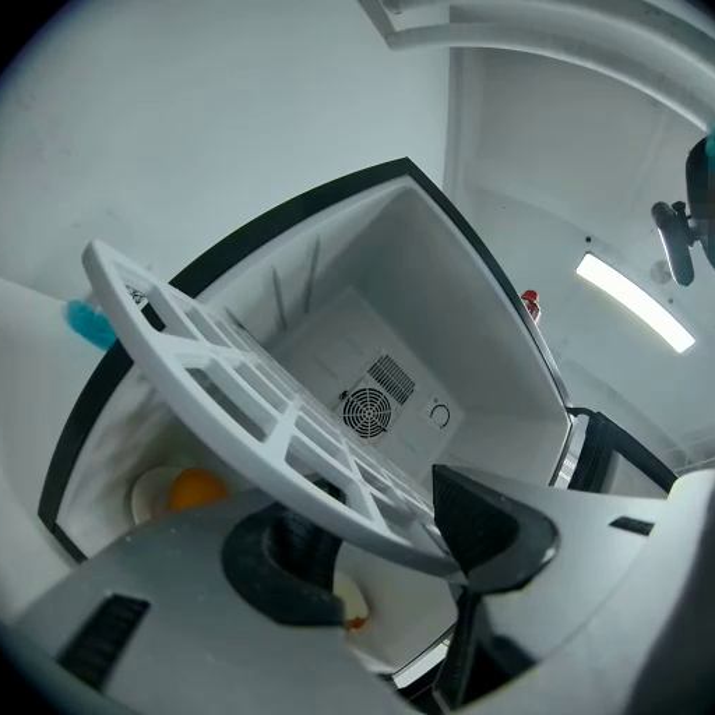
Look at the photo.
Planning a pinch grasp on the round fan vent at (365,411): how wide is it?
about 8 centimeters
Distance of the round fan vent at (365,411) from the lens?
about 32 centimeters
